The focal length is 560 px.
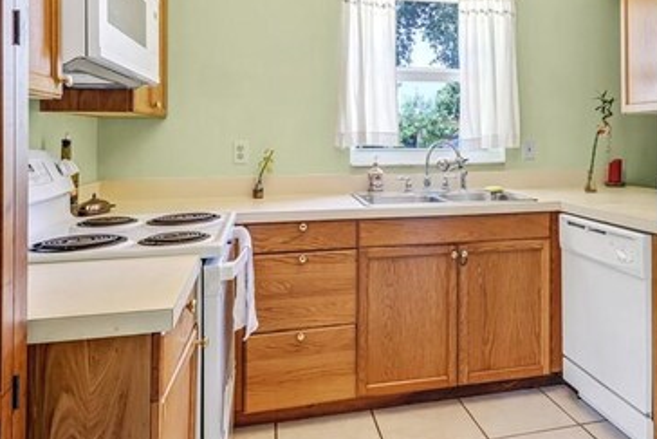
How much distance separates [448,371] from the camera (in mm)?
2395

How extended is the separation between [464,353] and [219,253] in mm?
1280

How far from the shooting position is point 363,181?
2.86 metres

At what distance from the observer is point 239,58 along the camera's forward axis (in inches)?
108

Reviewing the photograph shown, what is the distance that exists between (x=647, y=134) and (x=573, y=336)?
1.32m

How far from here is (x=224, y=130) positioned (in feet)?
9.13

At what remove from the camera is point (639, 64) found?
2.28 meters

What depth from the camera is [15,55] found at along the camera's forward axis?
89cm

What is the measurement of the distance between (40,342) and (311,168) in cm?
192

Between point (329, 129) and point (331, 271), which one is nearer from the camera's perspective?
point (331, 271)

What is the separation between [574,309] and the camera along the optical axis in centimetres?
229

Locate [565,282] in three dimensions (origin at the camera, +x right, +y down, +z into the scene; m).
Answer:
(1.04, 0.28, 2.35)

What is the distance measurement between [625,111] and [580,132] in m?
0.55

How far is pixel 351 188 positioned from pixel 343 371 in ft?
3.02

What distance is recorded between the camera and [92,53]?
144cm

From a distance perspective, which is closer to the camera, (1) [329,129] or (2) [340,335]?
(2) [340,335]

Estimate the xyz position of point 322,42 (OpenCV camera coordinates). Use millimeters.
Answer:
(-23, -884, 2788)

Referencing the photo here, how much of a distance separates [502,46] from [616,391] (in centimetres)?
174

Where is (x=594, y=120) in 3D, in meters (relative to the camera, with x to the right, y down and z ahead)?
(1.50, -0.56, 2.94)

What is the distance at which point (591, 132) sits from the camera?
116 inches

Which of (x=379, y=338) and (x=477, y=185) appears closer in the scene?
(x=379, y=338)
